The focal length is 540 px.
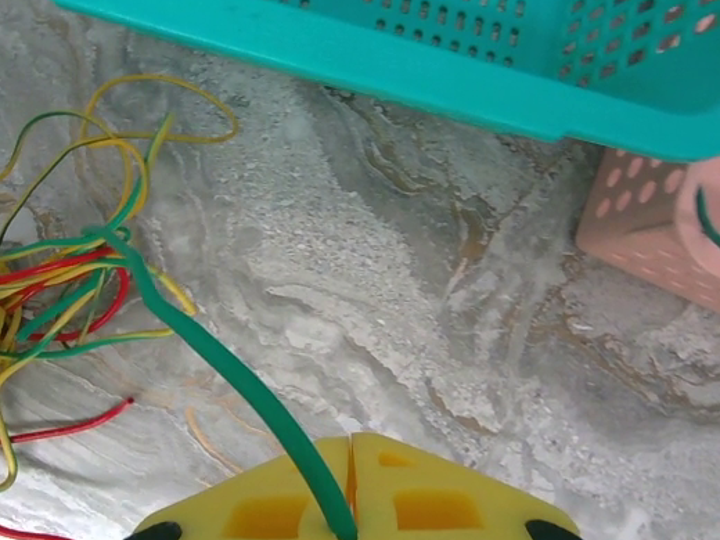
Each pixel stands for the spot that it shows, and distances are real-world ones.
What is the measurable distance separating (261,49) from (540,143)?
164mm

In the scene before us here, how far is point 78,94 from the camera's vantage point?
23.0 centimetres

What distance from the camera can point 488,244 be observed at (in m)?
0.250

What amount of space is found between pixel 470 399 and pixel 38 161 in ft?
0.706

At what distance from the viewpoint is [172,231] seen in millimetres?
231

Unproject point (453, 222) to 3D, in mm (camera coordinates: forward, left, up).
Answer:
(248, -43, 22)

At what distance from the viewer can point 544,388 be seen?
0.249 metres

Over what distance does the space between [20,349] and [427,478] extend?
7.86 inches

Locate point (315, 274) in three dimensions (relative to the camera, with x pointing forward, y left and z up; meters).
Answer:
(0.238, 0.020, -0.002)

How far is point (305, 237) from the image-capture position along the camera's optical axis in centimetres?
23.9

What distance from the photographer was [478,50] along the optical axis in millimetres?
252

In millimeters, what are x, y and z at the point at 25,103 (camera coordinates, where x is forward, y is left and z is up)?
(227, 145, 72)

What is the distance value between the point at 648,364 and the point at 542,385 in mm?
53

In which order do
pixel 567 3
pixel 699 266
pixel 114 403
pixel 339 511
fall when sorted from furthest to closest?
pixel 567 3 → pixel 114 403 → pixel 699 266 → pixel 339 511

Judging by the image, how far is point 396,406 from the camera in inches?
9.42

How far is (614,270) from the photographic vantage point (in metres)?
0.257

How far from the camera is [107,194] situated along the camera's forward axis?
22.9cm

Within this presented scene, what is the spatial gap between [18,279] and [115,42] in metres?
0.111

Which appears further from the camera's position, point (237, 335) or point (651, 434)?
point (651, 434)

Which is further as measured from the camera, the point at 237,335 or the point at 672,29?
the point at 237,335

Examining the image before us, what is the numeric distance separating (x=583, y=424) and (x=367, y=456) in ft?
0.657

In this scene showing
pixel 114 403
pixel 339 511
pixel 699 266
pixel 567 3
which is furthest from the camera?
pixel 567 3
